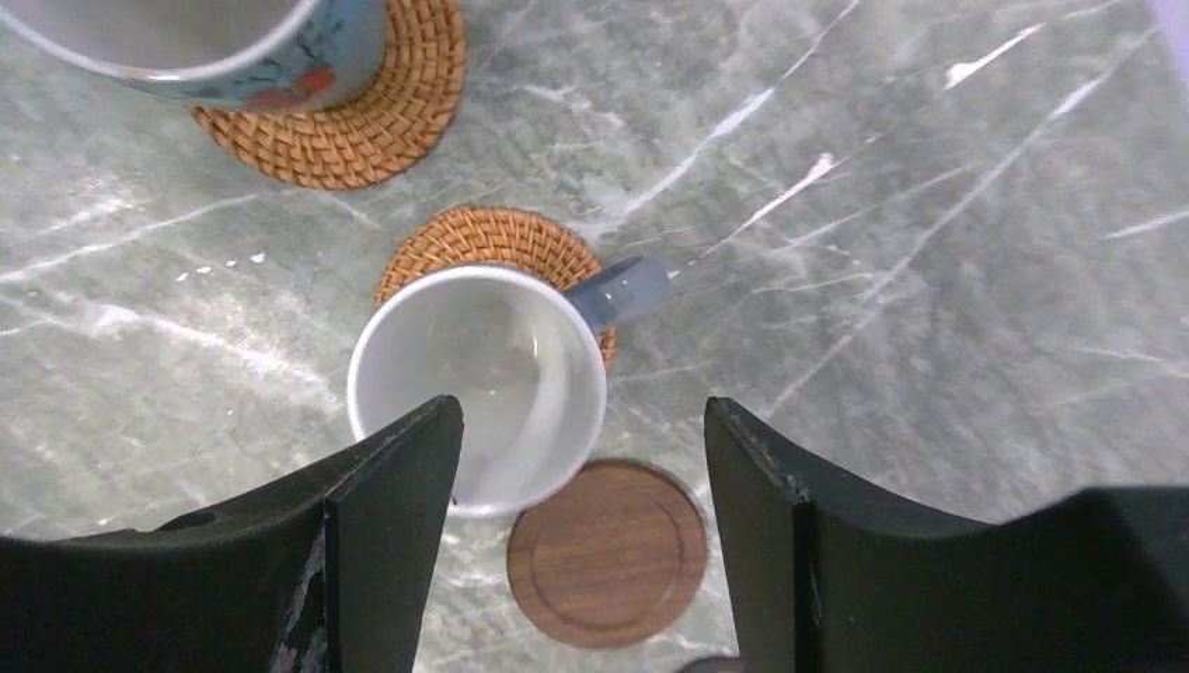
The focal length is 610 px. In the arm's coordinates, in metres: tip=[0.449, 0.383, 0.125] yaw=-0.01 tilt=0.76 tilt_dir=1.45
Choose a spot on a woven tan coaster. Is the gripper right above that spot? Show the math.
Woven tan coaster: at (485, 233)
Spot straight below the gripper: (576, 389)
Gap right in the image ≈ -0.032 m
Gap up in the image ≈ 0.048 m
Image right, in the arm's axes = (cos(yaw), sin(yaw)) = (cos(-0.01), sin(-0.01)) = (1.000, -0.010)
Image up, in the arm's axes = (-sin(yaw), cos(yaw)) = (0.010, 1.000)
Move = gap right × image right + gap up × image up = -0.032 × (1.000, -0.010) + 0.048 × (0.010, 1.000) = (-0.032, 0.048) m
New position = tip + move = (0.449, 0.383) + (-0.032, 0.048) = (0.417, 0.431) m
Distance to move = √((-0.032)² + 0.048²) = 0.058 m
Lined up (within 0.02 m)? 0.058 ≥ 0.02, so no
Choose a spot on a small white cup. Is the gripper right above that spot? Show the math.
Small white cup: at (476, 386)
Spot straight below the gripper: (576, 389)
Gap right in the image ≈ -0.038 m
Gap up in the image ≈ -0.016 m
Image right, in the arm's axes = (cos(yaw), sin(yaw)) = (cos(-0.01), sin(-0.01)) = (1.000, -0.010)
Image up, in the arm's axes = (-sin(yaw), cos(yaw)) = (0.010, 1.000)
Move = gap right × image right + gap up × image up = -0.038 × (1.000, -0.010) + (-0.016) × (0.010, 1.000) = (-0.038, -0.016) m
New position = tip + move = (0.449, 0.383) + (-0.038, -0.016) = (0.411, 0.367) m
Distance to move = √((-0.038)² + (-0.016)²) = 0.041 m
Lined up (within 0.02 m)? 0.041 ≥ 0.02, so no
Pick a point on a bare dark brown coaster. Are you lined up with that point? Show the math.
Bare dark brown coaster: at (607, 553)
Spot straight below the gripper: (576, 389)
Gap right in the image ≈ 0.018 m
Gap up in the image ≈ -0.093 m
Image right, in the arm's axes = (cos(yaw), sin(yaw)) = (cos(-0.01), sin(-0.01)) = (1.000, -0.010)
Image up, in the arm's axes = (-sin(yaw), cos(yaw)) = (0.010, 1.000)
Move = gap right × image right + gap up × image up = 0.018 × (1.000, -0.010) + (-0.093) × (0.010, 1.000) = (0.017, -0.093) m
New position = tip + move = (0.449, 0.383) + (0.017, -0.093) = (0.466, 0.290) m
Distance to move = √(0.017² + (-0.093)²) = 0.095 m
Lined up (within 0.02 m)? 0.095 ≥ 0.02, so no
